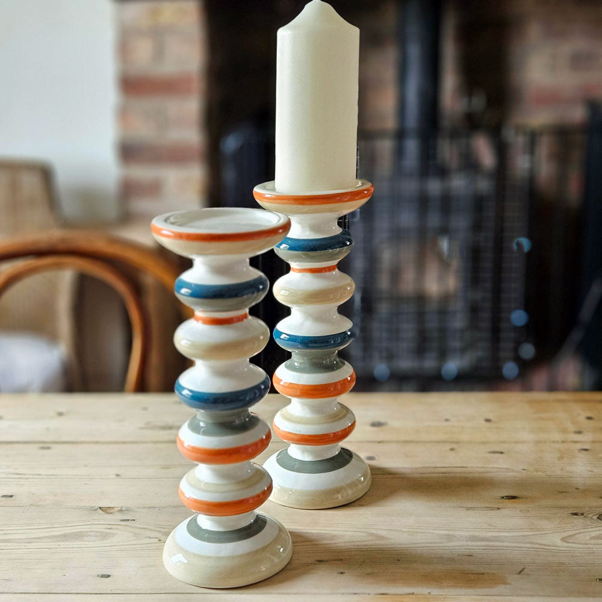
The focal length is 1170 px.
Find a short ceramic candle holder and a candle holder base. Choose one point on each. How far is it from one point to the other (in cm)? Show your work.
Short ceramic candle holder: pixel (223, 398), depth ≈ 86.2 cm
Candle holder base: pixel (316, 351), depth ≈ 99.8 cm
Difference in the image plane ≈ 7.6 cm
Depth difference = 99.8 − 86.2 = 13.6 cm
Total distance = √(difference in the image plane² + depth difference²) = √(7.6² + 13.6²) = 15.6 cm
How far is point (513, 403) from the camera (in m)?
1.237
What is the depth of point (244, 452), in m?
0.874
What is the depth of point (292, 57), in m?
0.945
